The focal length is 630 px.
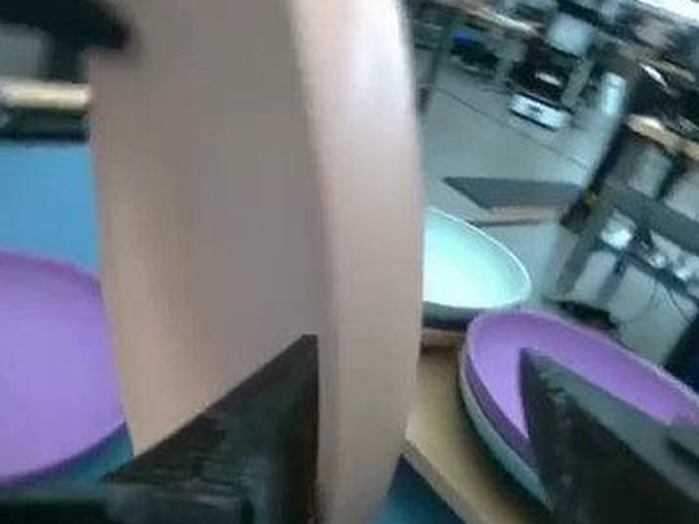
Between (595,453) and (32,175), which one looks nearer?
(595,453)

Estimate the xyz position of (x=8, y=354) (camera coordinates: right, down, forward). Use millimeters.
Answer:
(-207, 56, 384)

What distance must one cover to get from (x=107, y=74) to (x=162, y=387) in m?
0.11

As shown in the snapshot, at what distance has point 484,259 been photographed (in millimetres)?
528

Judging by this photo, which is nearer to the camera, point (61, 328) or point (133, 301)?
point (133, 301)

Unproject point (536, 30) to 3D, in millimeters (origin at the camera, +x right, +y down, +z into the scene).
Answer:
(1251, -1547, 4153)

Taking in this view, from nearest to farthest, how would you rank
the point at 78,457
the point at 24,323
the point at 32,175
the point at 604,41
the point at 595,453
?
the point at 595,453
the point at 78,457
the point at 24,323
the point at 32,175
the point at 604,41

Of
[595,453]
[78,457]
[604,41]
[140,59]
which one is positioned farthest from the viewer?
[604,41]

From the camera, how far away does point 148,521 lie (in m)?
0.04

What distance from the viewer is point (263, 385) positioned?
0.08 metres

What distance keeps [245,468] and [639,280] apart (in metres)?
3.31

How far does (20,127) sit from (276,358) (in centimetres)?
67.8

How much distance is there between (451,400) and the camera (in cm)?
40.1

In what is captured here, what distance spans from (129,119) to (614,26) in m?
4.45

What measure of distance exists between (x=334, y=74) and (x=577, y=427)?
0.181ft

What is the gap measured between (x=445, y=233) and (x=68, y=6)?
394 mm

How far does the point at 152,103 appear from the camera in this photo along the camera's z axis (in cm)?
20.4

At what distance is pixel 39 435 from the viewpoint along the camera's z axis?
0.34 m

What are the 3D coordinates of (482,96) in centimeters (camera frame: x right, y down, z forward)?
(92.8, -115.6, 436.0)

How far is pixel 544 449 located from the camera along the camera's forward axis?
0.308 feet

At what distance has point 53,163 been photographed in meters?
0.62

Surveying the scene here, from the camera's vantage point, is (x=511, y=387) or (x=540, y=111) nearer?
(x=511, y=387)

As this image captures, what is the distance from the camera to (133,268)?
22.3 cm
